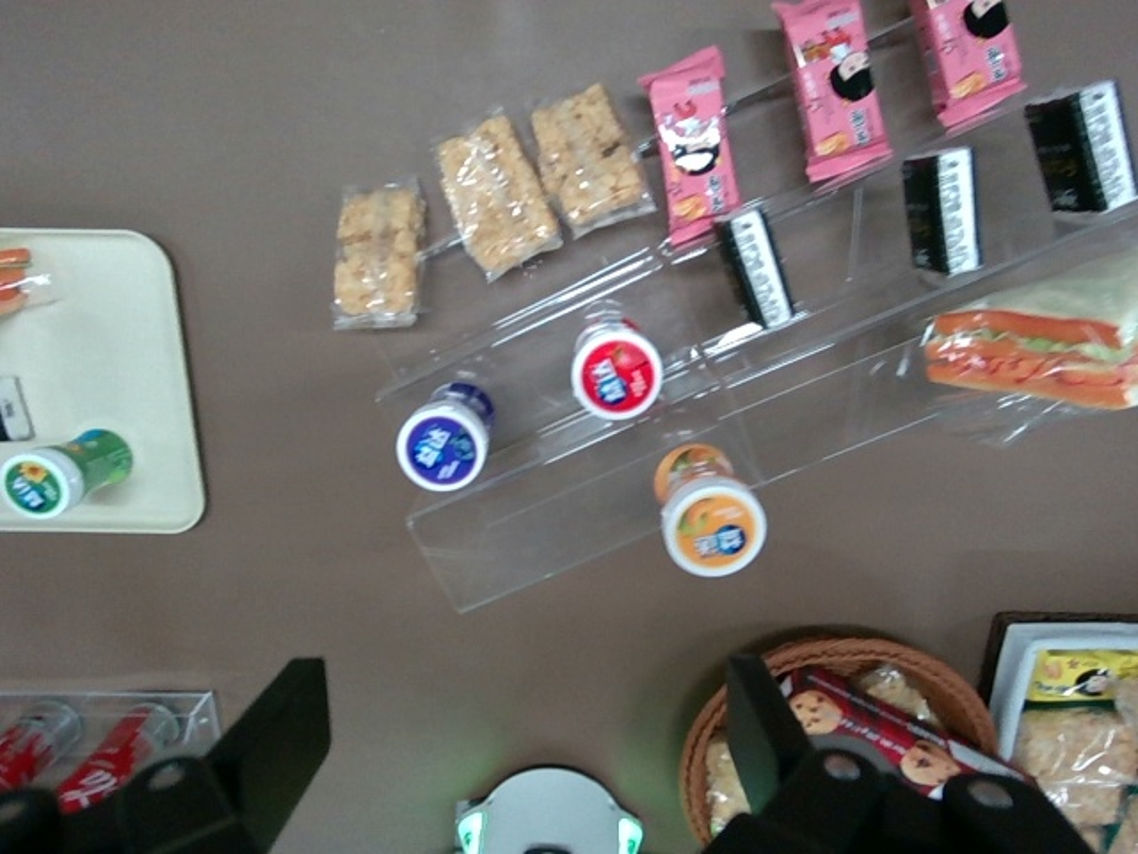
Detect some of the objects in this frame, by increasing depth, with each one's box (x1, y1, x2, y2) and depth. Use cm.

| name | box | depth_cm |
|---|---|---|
| wrapped sandwich | [923, 251, 1138, 409] | 34.2 |
| pink snack packet | [910, 0, 1026, 128] | 46.0 |
| pink snack packet | [638, 46, 740, 246] | 47.4 |
| pink snack packet | [773, 0, 893, 181] | 47.5 |
| red cookie package | [781, 667, 1024, 799] | 57.5 |
| white tray | [0, 230, 204, 534] | 58.6 |
| brown wicker basket | [679, 637, 998, 845] | 61.1 |
| clear acrylic display stand | [377, 21, 1138, 612] | 61.7 |
| white tray | [989, 623, 1138, 760] | 61.7 |
| red soda can | [57, 703, 180, 815] | 64.2 |
| clear acrylic display stand | [0, 692, 220, 788] | 67.5 |

